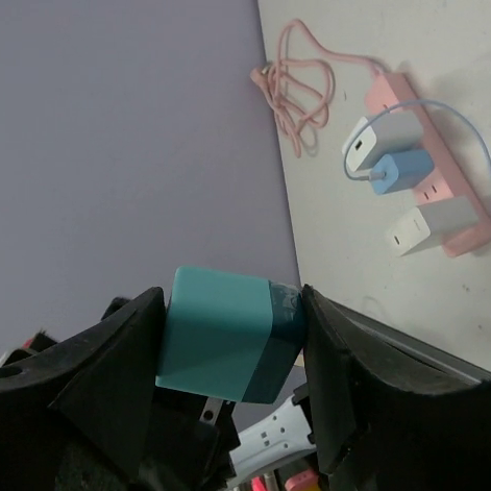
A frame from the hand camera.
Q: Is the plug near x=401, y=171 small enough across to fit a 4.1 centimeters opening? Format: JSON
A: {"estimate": false}
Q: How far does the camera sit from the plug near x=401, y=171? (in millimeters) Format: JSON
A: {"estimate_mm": 372}
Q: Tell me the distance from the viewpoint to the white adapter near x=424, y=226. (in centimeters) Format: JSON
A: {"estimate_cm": 33.7}
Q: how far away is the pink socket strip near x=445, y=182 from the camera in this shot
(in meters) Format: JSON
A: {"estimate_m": 0.376}
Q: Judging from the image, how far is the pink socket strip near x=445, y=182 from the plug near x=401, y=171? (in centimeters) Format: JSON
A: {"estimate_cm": 4.4}
